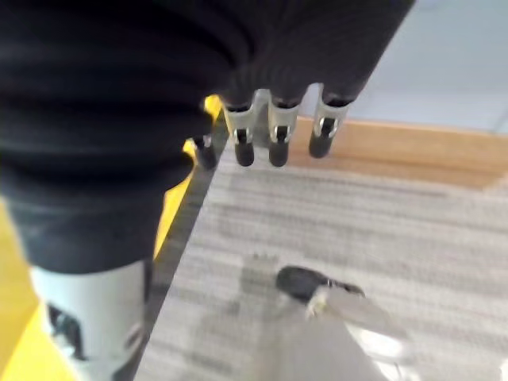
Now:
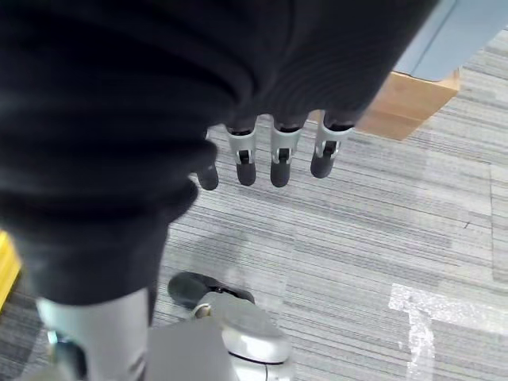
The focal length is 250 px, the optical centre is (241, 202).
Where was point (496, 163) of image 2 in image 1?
out of view
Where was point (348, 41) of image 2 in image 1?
on the gripper
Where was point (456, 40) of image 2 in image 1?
out of view
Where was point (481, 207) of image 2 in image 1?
out of view
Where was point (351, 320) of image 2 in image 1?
out of view
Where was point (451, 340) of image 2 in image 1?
out of view
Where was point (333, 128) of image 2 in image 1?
on the gripper
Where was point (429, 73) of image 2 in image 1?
out of view
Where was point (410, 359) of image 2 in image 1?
out of view
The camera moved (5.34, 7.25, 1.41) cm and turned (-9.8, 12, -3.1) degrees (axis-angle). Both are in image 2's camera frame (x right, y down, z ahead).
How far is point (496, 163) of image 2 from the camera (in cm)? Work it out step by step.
Match in image 1: out of view, so can't triangulate
Depth ~ 65.5 cm
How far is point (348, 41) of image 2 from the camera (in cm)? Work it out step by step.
Match in image 1: it moves with the camera, so can't triangulate
Depth ~ 6.5 cm
